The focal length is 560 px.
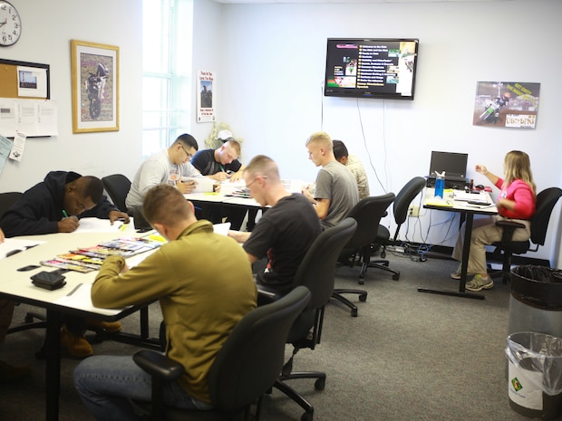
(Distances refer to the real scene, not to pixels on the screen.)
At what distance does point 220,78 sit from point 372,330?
13.3 ft

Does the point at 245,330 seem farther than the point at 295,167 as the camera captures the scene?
No

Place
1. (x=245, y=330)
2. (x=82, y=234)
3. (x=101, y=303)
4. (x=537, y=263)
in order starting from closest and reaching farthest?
1. (x=245, y=330)
2. (x=101, y=303)
3. (x=82, y=234)
4. (x=537, y=263)

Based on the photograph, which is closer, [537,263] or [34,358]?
[34,358]

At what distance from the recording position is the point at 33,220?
306cm

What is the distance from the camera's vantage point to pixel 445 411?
9.47 feet

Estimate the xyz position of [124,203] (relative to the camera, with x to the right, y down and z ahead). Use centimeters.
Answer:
(-131, -6, 472)

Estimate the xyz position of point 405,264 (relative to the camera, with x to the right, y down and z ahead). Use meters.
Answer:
(1.26, 0.55, 5.67)

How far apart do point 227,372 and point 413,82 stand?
4.89 m

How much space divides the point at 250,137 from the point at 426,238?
7.88ft

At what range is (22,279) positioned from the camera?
232cm

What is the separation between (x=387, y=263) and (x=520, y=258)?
5.28 ft

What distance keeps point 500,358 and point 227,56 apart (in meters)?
4.73

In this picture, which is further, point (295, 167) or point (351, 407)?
point (295, 167)

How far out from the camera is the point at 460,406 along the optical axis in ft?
9.68

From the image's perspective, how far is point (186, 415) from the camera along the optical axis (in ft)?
6.11

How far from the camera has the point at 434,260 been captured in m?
5.92

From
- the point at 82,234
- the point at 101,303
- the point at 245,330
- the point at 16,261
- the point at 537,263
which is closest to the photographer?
the point at 245,330

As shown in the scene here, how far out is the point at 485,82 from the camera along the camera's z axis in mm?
5832

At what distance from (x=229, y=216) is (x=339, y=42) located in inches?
89.9

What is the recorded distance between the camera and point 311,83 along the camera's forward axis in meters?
6.47

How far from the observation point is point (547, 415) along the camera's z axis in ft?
9.34

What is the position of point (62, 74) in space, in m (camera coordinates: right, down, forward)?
(-1.71, -1.06, 4.42)
